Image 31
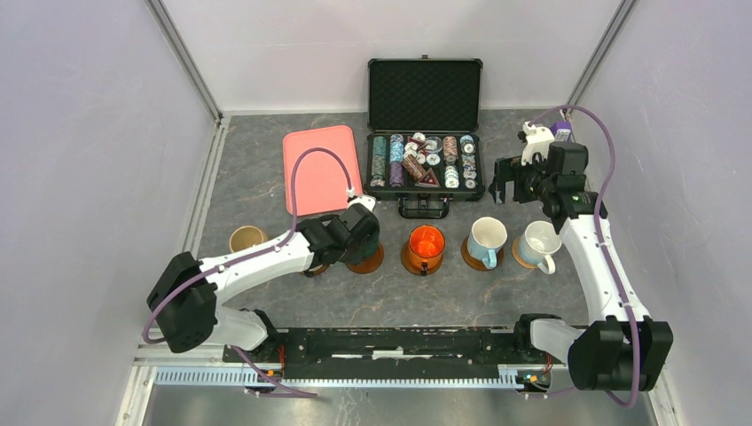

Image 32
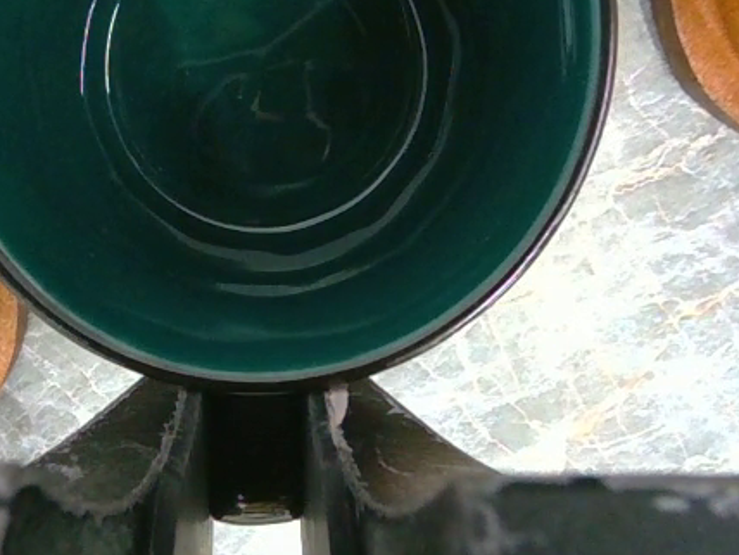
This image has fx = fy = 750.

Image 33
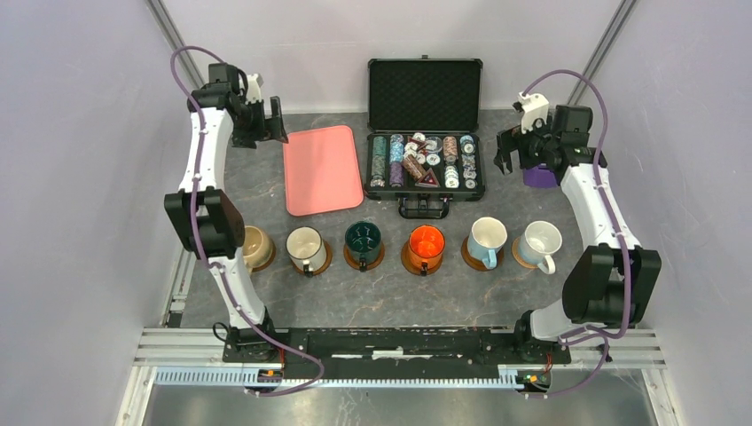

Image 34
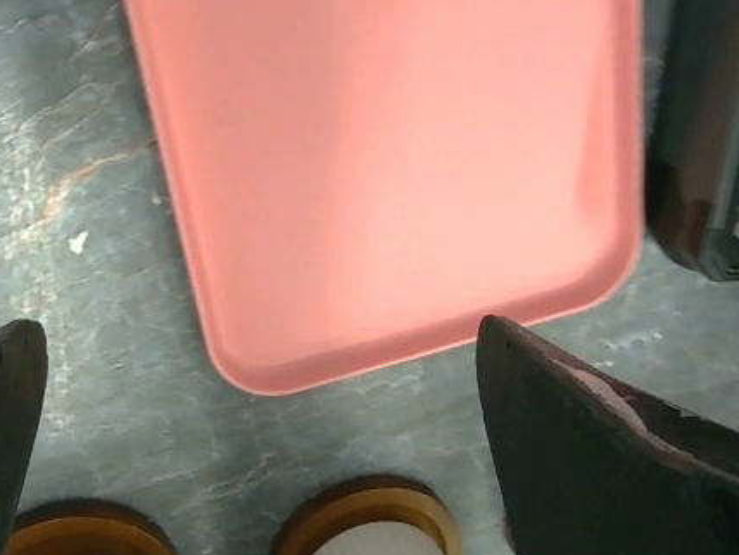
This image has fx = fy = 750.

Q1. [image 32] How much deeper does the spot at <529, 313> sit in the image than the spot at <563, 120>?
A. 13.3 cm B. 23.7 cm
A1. A

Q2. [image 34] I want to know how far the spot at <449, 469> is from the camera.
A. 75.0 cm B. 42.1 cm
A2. B

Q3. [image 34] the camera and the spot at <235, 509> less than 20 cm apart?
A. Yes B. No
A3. B

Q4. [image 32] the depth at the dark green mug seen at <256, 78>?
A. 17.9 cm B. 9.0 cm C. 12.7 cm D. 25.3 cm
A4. C

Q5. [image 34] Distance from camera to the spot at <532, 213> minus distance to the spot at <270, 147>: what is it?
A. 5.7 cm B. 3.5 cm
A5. A

